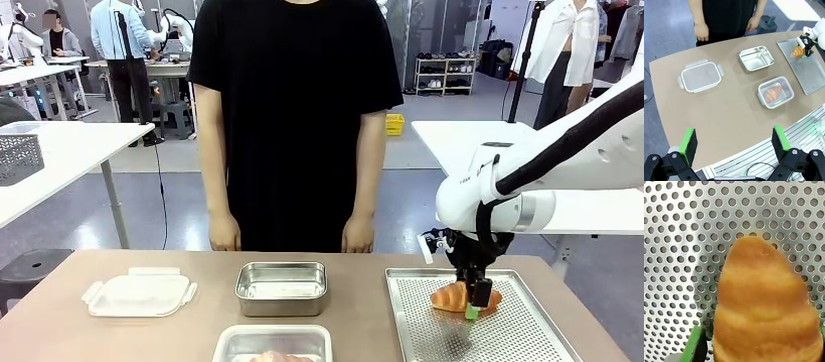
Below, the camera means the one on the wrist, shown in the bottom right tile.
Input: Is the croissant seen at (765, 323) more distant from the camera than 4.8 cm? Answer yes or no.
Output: Yes
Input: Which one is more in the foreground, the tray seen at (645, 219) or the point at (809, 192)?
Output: The point at (809, 192)
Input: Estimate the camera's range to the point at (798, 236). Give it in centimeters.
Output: Approximately 11.9 cm
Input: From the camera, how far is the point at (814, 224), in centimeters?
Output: Approximately 11.7 cm
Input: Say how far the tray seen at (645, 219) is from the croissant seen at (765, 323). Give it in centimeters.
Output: Approximately 10.4 cm
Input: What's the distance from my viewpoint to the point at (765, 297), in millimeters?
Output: Approximately 98 mm
